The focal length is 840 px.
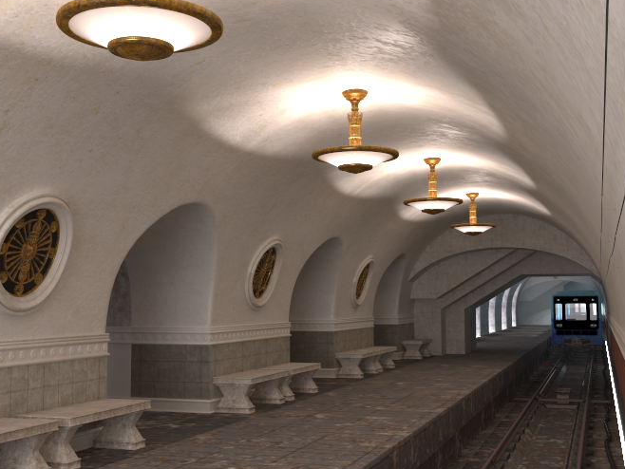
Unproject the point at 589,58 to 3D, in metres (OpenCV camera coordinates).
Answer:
(0.92, -0.58, 2.79)

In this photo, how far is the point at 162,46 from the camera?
507cm

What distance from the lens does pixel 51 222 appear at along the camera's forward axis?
8.29 m

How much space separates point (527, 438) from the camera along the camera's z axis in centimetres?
1650

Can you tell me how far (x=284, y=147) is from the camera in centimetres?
1128

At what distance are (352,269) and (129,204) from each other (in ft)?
31.7

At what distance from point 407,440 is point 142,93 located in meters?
5.03

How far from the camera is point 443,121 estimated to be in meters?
11.1

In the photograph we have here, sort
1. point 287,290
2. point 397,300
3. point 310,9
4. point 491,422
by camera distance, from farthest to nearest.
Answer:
1. point 397,300
2. point 491,422
3. point 287,290
4. point 310,9

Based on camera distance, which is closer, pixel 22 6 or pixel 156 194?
pixel 22 6

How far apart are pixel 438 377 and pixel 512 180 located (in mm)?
4739

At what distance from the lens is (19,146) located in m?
7.34

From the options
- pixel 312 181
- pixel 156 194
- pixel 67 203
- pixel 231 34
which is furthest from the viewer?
pixel 312 181

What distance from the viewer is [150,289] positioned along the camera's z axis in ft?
40.9

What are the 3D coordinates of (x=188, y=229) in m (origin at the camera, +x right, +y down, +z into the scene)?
(-1.73, -0.07, 11.74)

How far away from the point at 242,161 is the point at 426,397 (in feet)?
18.2

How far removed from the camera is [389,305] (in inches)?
929

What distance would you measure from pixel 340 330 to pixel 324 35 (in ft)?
37.0

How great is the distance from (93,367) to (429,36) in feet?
17.2

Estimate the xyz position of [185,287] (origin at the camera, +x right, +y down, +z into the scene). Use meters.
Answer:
(-1.85, 0.77, 12.29)

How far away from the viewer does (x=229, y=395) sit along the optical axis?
12168 mm

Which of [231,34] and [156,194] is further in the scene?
[156,194]

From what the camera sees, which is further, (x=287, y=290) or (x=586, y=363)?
(x=586, y=363)
